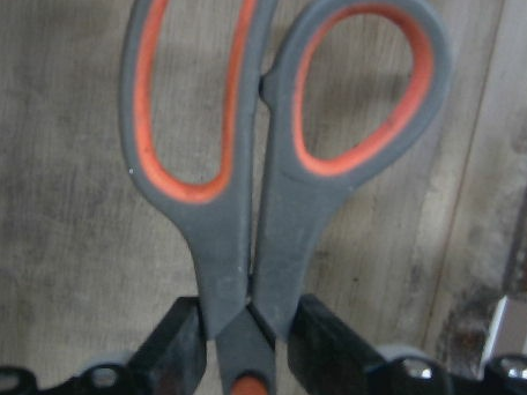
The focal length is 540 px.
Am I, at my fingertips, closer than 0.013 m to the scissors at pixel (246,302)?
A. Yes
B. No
B.

